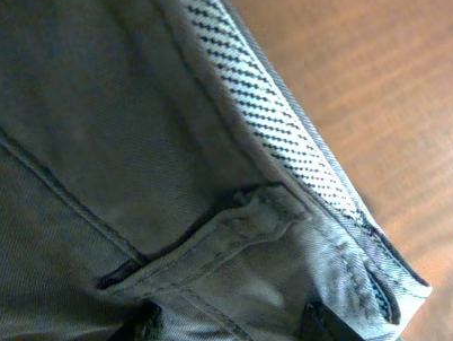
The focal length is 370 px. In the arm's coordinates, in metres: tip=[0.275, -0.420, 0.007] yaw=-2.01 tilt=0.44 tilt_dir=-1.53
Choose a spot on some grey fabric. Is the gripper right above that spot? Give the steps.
Grey fabric: at (82, 192)
Going straight down, the gripper lands at: (221, 308)
Error right in the image: about -0.034 m
Error up in the image: about 0.034 m
Image right, in the arm's axes = (cos(yaw), sin(yaw)) = (cos(-2.01), sin(-2.01)) = (-0.425, -0.905)
Image up, in the arm's axes = (-sin(yaw), cos(yaw)) = (0.905, -0.425)
Move = error right * image right + error up * image up = -0.034 * (-0.425, -0.905) + 0.034 * (0.905, -0.425) = (0.045, 0.016) m
Goal = tip + move = (0.275, -0.420) + (0.045, 0.016) = (0.320, -0.404) m
Distance to move = sqrt(0.045^2 + 0.016^2) = 0.048 m
Lined up (within 0.02 m)? 0.048 >= 0.02, so no
